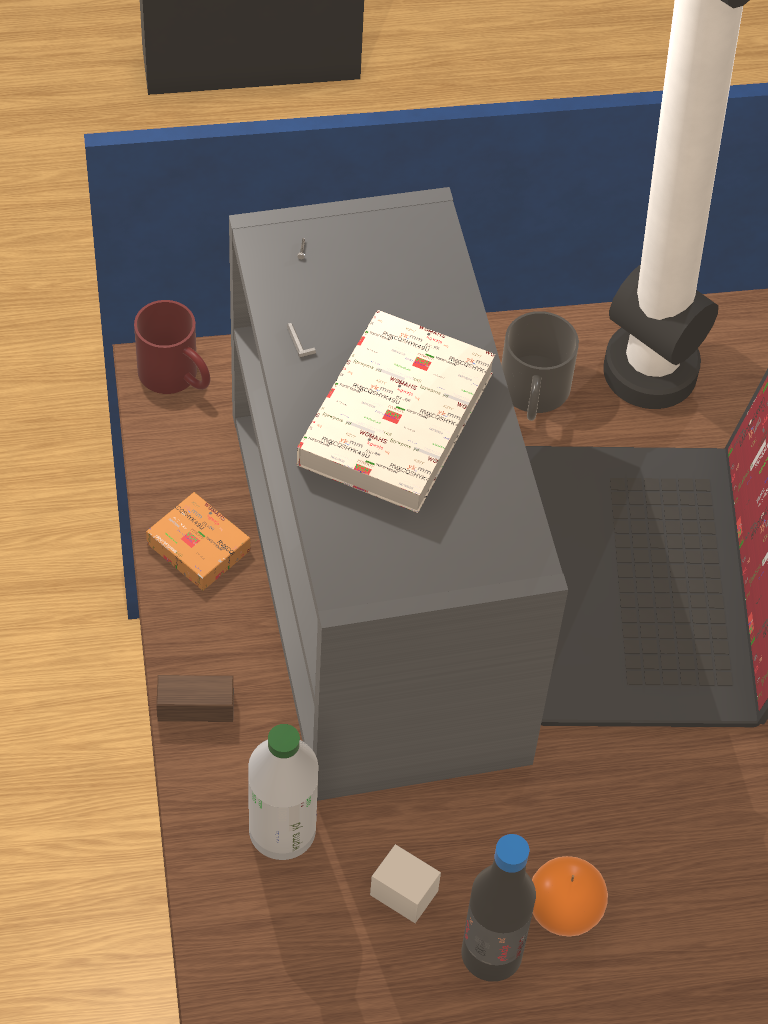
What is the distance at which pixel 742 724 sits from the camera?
2452mm

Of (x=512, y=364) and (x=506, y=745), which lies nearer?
(x=506, y=745)

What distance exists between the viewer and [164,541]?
252.6cm

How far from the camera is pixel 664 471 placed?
8.605 feet

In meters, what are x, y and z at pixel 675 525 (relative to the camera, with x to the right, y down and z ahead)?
(0.319, 0.015, 2.582)

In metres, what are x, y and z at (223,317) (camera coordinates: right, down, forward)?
(-0.202, -0.245, 2.973)

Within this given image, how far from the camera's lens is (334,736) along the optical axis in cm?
228.3

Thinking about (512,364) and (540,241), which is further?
(540,241)

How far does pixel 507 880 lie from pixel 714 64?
0.786 meters

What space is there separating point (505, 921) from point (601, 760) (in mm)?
305

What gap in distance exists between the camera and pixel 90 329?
3843 millimetres

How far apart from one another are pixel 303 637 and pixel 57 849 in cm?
115.8

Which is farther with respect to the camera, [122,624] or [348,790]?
[122,624]

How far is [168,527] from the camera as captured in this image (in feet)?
8.320

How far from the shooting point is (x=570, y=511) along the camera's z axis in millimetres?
2587

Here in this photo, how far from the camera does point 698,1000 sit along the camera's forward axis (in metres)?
2.287

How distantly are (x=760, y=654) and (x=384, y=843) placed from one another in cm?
44.3
